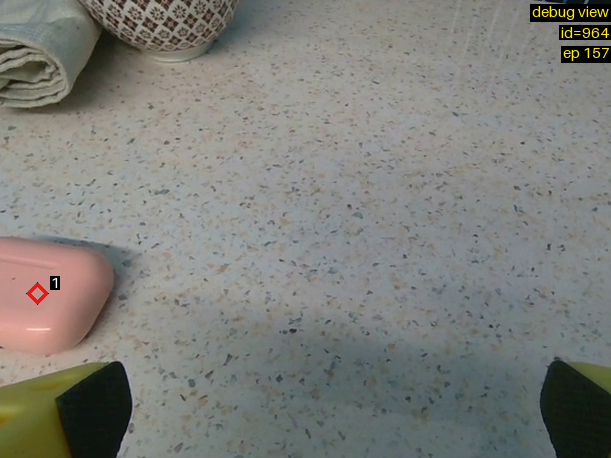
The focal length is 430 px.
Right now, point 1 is 13 cm from the gripper tips.
